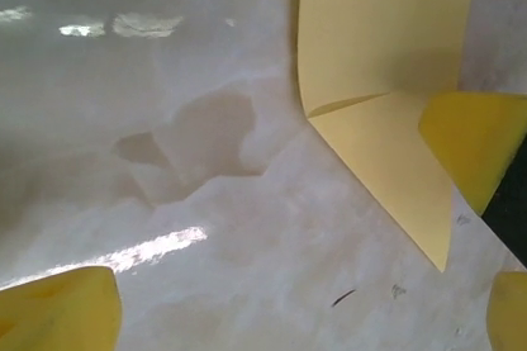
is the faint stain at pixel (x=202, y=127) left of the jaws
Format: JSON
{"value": true}
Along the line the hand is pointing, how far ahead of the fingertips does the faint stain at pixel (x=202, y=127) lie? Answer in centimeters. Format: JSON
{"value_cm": 4.6}
